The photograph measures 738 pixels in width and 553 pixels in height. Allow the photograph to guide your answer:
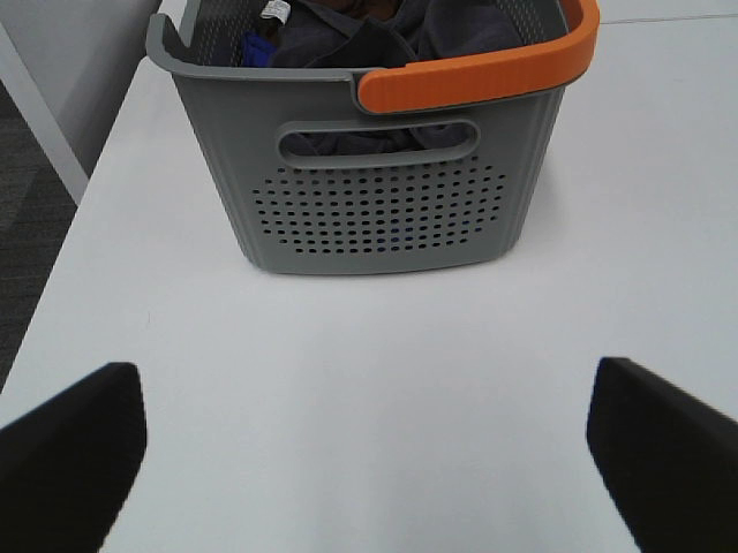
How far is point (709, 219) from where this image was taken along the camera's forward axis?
0.479m

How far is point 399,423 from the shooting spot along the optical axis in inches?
14.77

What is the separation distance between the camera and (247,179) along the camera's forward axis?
37.1 cm

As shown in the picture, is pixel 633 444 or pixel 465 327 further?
pixel 465 327

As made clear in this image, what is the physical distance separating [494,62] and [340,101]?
8.4 cm

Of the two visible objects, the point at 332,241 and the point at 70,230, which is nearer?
the point at 332,241

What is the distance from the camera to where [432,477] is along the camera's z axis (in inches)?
13.85

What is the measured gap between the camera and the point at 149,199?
52.7 centimetres

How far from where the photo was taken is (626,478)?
108 millimetres

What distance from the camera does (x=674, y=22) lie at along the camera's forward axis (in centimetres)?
68.4

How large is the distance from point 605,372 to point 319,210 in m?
0.291

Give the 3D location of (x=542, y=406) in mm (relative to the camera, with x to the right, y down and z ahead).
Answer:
(116, 102, 379)

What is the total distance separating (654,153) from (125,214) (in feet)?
1.603

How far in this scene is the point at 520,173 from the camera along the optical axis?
1.248 feet

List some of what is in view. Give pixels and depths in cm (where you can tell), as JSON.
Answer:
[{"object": "small white tag", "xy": [278, 13]}, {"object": "grey perforated basket", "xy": [381, 220], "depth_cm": 39.7}, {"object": "dark navy-grey towel", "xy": [461, 28], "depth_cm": 51.2}]

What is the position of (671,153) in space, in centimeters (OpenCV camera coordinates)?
(28.3, -9.1, 53.3)

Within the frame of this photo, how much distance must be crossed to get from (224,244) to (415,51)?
26.1 centimetres

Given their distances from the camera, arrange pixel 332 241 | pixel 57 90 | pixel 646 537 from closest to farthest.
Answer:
pixel 646 537, pixel 332 241, pixel 57 90
